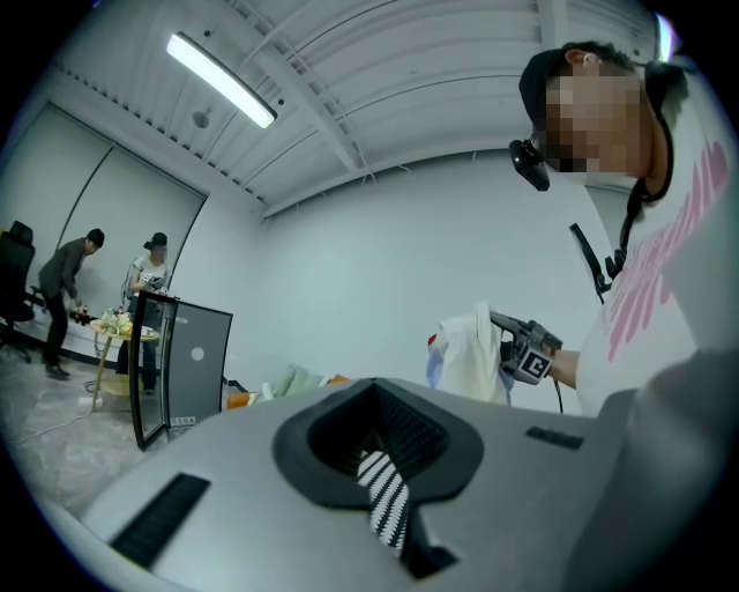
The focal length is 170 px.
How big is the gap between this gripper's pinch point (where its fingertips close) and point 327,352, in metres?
1.221

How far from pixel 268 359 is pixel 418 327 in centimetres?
143.0

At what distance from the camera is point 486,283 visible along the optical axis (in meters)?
0.893

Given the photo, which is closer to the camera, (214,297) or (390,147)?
(390,147)

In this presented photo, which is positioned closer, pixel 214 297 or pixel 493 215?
pixel 493 215

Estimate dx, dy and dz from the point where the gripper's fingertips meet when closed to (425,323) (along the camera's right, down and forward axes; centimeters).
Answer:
(33.3, 10.8, 88.6)

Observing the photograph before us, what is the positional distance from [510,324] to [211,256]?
2.519 meters

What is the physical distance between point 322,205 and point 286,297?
1.051 m

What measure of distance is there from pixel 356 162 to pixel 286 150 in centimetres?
73.7

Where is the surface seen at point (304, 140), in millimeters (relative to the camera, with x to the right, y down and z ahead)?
(-587, -1436, 1236)

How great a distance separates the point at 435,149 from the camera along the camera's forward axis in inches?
42.30

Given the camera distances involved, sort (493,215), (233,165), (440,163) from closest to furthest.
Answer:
(493,215), (440,163), (233,165)

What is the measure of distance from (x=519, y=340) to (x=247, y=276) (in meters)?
2.613

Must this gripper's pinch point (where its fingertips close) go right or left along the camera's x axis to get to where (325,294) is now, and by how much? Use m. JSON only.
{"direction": "left", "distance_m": 0.355}

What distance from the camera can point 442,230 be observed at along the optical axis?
1.088 m

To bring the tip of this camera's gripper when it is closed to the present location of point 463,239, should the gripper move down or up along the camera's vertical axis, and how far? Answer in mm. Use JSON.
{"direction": "up", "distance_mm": 414}

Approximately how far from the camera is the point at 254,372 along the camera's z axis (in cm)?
155.4

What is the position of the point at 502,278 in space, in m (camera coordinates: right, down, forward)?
(0.779, -0.103, 0.856)

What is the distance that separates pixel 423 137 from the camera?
1.109 meters

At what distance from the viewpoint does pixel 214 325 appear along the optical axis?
30.43 inches

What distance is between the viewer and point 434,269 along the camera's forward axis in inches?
41.38

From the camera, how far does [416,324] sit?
3.338 feet

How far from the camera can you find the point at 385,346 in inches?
41.93

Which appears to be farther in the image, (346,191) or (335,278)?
(346,191)

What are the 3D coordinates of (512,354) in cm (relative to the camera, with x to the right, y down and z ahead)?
(27.8, 11.3, 27.0)

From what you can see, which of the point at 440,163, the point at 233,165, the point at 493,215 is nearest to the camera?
the point at 493,215

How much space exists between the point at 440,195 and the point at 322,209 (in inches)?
46.17
